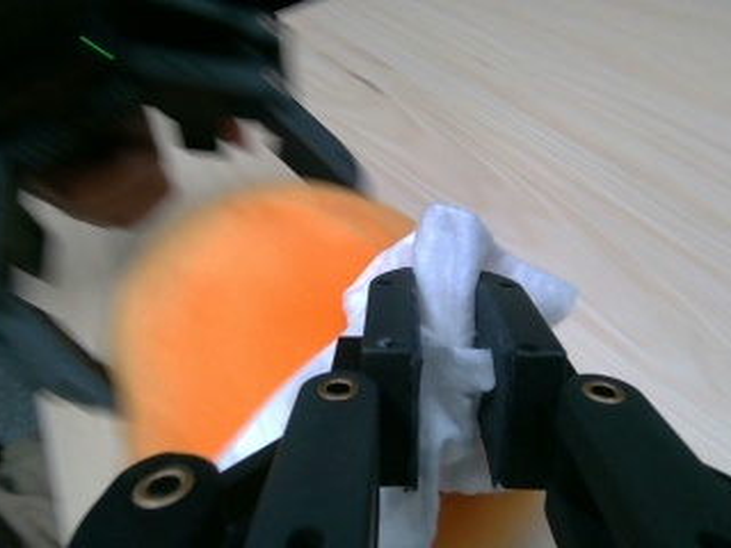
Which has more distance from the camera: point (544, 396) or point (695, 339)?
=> Point (695, 339), it's more distant.
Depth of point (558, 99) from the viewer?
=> I'd say 32.7 cm.
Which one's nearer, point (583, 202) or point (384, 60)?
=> Point (583, 202) is the nearer one.
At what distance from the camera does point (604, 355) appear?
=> It's roughly 20.3 cm from the lens.
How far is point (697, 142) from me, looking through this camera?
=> I'd estimate 27.6 cm.
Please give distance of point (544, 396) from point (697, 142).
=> Looks like 28.1 cm.
